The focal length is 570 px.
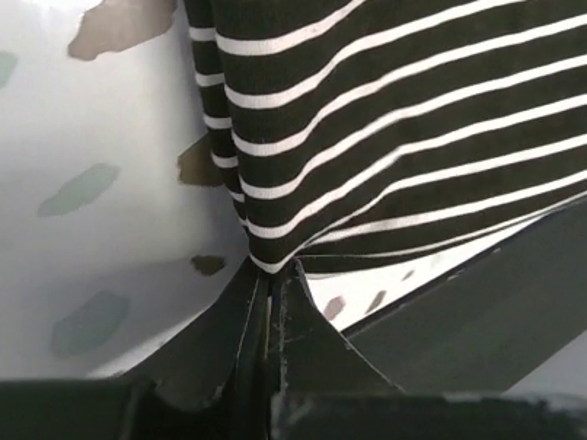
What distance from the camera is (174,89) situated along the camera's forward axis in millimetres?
112

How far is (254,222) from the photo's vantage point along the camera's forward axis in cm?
11.8

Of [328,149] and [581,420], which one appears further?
[328,149]

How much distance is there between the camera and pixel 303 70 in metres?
0.102

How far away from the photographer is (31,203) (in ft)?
0.355

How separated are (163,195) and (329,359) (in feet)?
0.193

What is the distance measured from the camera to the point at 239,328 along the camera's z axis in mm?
96

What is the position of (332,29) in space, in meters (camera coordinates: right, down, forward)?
(0.007, -0.036, 0.105)

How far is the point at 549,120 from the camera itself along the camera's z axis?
0.153 metres

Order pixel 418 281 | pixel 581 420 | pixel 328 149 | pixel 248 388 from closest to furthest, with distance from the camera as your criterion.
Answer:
pixel 581 420, pixel 248 388, pixel 328 149, pixel 418 281

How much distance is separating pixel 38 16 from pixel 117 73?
0.017m

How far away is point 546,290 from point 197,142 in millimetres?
220

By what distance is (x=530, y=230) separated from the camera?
0.239 metres

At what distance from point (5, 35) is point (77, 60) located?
1.2cm

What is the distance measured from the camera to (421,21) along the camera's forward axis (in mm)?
123

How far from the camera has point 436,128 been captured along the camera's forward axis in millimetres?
140

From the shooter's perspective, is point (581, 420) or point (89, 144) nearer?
point (581, 420)

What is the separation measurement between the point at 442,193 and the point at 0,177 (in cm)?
10.3

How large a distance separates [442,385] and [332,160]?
171mm

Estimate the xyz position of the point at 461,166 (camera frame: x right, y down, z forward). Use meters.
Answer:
(0.044, -0.014, 0.148)

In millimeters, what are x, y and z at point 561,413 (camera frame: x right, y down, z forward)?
(15, 11, 33)

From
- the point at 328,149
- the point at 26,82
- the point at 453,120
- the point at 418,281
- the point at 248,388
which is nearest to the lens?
the point at 248,388

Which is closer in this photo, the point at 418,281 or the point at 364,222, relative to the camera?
the point at 364,222
